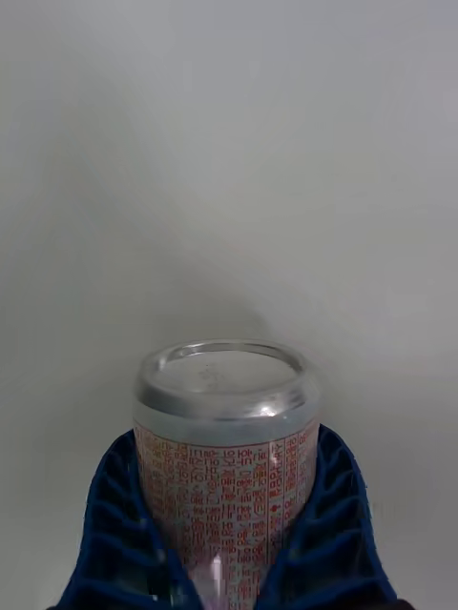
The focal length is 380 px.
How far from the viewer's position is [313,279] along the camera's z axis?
142 millimetres

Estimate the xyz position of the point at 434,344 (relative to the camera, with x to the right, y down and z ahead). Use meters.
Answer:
(0.081, 0.015, 0.145)

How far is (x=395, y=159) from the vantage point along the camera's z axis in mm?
138

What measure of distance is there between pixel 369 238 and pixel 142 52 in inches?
4.20

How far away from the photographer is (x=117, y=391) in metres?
0.14

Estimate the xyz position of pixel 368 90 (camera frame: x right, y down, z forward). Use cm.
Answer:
(5.2, -7.9, 13.5)

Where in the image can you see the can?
(227, 448)

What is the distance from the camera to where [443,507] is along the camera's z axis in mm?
152

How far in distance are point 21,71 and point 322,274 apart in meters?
0.13

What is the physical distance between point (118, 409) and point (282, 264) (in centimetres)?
8.4

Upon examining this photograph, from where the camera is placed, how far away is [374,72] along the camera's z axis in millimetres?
135

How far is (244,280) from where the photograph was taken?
0.14 meters

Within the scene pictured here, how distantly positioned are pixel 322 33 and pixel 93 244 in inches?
4.44

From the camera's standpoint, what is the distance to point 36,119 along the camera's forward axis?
134 mm

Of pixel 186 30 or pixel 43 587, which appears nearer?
pixel 186 30

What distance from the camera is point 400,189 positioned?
0.14m
